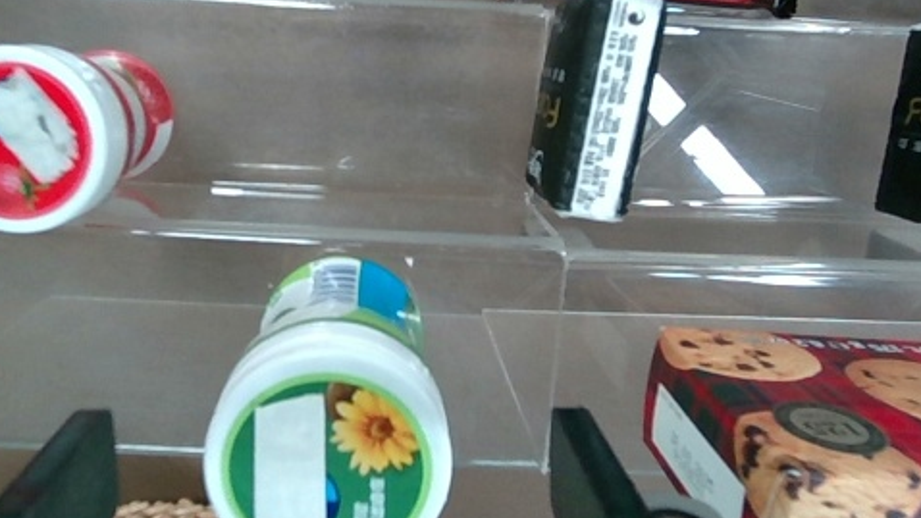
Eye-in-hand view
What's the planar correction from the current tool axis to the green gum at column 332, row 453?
left 0.0 inches, down 0.4 inches
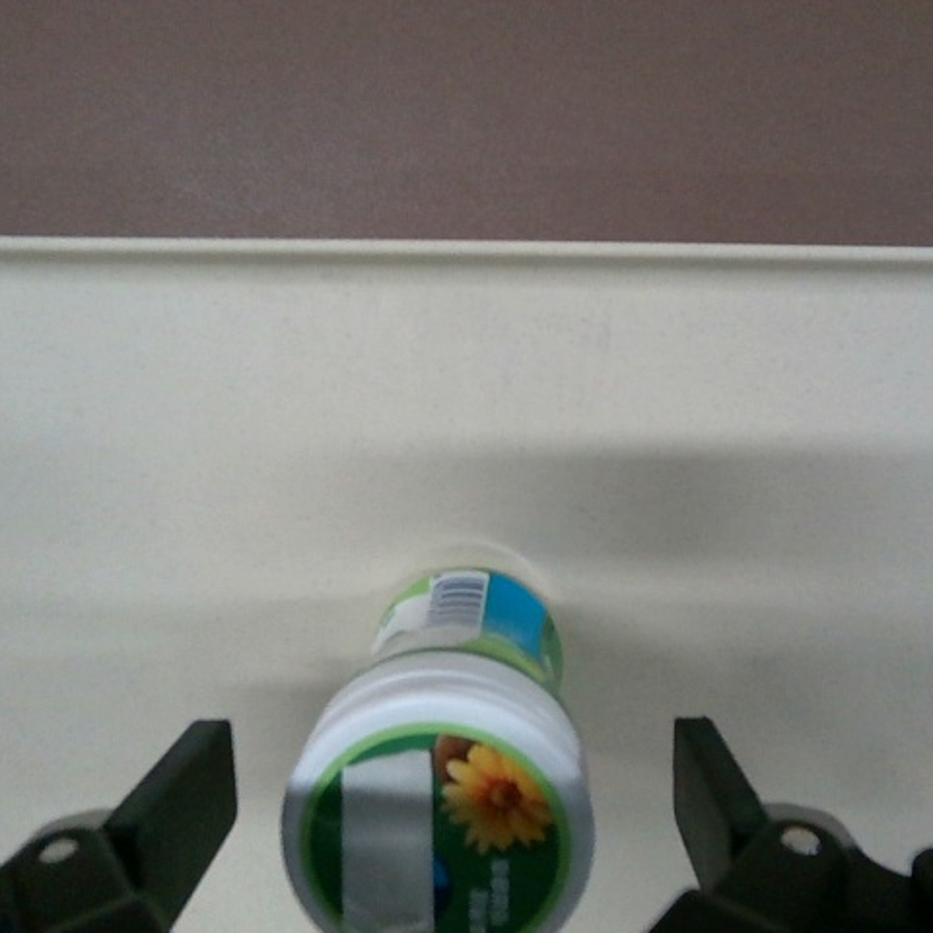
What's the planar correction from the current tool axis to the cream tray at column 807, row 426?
right 3.5 inches, up 2.3 inches
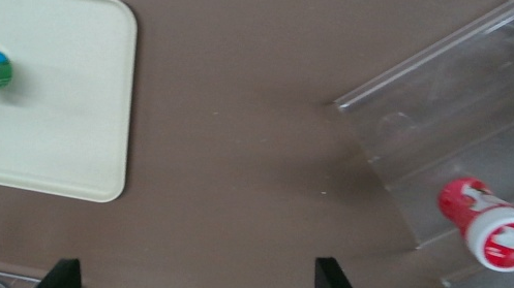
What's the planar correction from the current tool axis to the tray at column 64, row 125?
left 7.9 inches, up 0.2 inches
